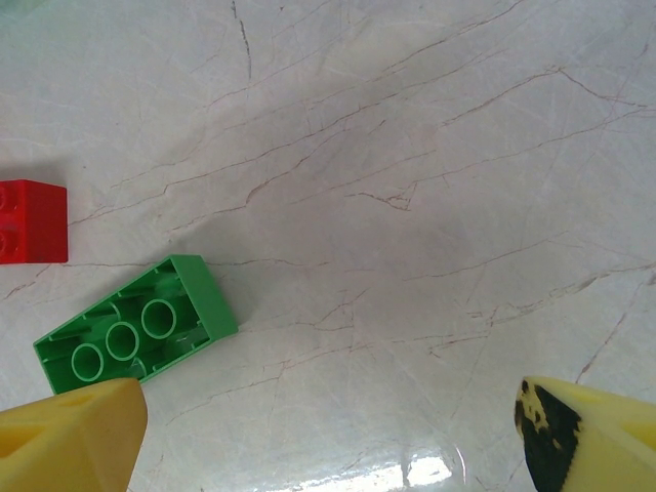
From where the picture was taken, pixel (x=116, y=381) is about 8.5 cm away.
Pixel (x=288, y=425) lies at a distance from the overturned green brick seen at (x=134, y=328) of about 6.3 cm.
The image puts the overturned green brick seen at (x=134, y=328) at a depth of 13.3 cm.
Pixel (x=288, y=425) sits 14.2 cm from the camera.
